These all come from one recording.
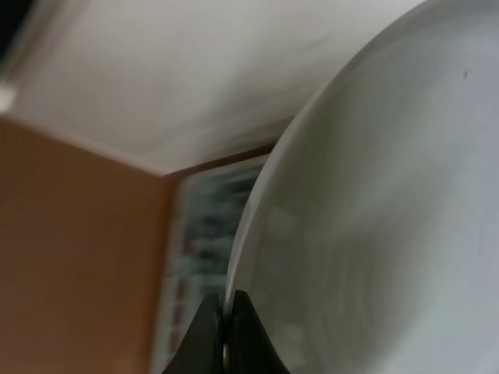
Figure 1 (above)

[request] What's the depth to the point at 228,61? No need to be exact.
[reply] 0.41 m
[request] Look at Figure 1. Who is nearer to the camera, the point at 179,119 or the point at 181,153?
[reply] the point at 179,119
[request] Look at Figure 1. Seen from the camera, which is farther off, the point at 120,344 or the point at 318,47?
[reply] the point at 120,344
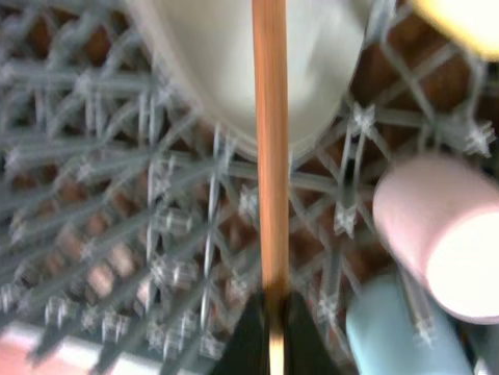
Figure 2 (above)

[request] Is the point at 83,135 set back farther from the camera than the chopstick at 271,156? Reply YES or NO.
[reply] YES
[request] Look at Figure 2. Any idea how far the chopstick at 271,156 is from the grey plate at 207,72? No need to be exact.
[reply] 0.05 m
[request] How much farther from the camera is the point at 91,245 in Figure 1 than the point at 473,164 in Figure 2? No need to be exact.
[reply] 0.47 m
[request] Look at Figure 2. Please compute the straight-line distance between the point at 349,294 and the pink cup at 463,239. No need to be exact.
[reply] 0.14 m
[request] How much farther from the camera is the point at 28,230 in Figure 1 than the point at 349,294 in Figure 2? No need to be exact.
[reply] 0.33 m
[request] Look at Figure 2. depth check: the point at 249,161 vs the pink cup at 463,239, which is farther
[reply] the point at 249,161
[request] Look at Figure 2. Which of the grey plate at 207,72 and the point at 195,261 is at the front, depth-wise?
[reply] the grey plate at 207,72
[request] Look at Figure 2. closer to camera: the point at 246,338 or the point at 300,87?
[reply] the point at 246,338
